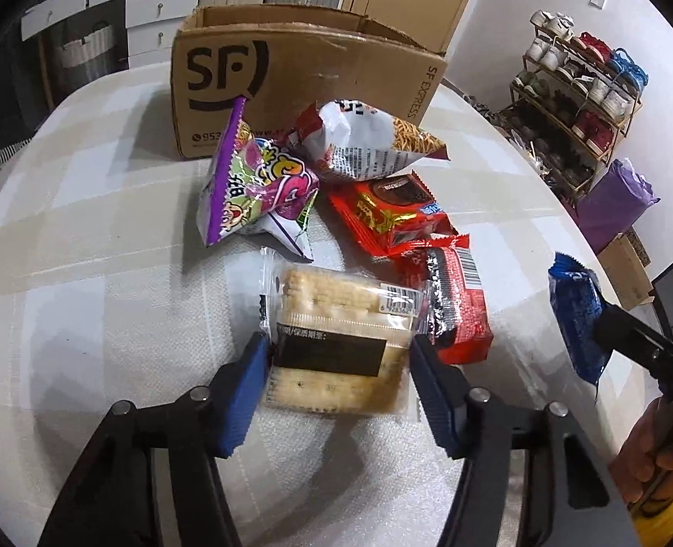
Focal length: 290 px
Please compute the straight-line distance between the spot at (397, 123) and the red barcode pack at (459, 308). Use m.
Measured point to point, the spot at (397, 123) and the red barcode pack at (459, 308) are 0.122 m apart.
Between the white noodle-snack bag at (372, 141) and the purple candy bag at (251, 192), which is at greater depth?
Measured from the camera, the farther of the white noodle-snack bag at (372, 141) and the purple candy bag at (251, 192) is the white noodle-snack bag.
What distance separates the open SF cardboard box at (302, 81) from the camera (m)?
The camera is separated from the open SF cardboard box at (302, 81) by 0.171 m.
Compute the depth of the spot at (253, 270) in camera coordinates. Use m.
Relative to the camera, the spot at (253, 270) sits at a depth of 0.162 m.
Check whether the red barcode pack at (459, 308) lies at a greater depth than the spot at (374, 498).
yes
